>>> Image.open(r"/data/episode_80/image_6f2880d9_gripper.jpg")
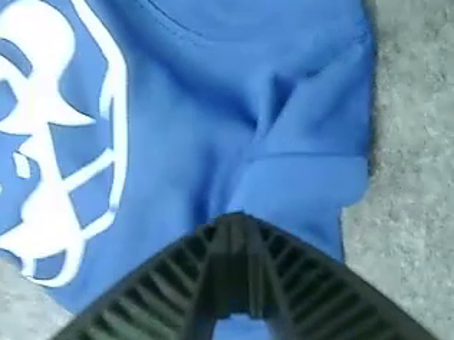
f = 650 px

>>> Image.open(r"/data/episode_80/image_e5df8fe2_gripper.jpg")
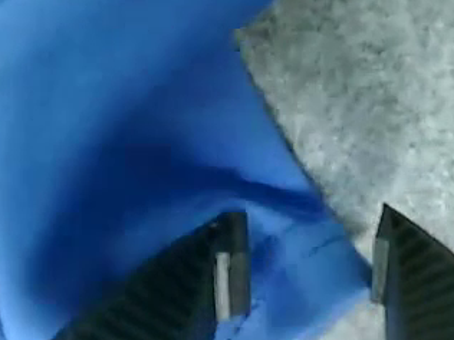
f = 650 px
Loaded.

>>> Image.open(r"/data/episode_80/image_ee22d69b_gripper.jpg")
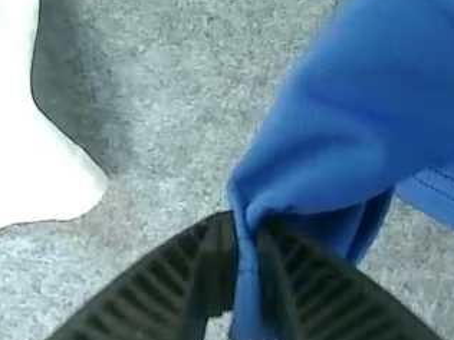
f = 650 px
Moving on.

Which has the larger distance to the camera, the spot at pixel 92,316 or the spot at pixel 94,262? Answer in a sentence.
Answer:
My answer is the spot at pixel 94,262.
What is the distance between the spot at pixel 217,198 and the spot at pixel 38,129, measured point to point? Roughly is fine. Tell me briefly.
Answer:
roughly 7 cm
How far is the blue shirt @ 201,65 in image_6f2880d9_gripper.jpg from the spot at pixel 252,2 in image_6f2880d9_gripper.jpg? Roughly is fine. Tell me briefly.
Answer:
Roughly 3 cm.
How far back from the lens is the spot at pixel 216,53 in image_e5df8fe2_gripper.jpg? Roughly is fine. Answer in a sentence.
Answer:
That's 11 cm.
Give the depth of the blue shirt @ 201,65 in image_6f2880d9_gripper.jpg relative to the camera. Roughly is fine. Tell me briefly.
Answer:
25 cm or so.
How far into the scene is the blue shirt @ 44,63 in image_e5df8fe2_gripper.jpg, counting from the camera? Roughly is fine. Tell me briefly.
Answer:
9 cm, roughly.
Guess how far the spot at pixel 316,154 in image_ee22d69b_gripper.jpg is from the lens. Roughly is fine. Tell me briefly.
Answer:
Estimated at 13 cm.
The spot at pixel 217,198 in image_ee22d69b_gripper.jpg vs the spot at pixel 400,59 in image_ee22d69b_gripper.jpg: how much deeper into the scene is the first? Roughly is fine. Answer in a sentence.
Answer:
That's about 12 cm.
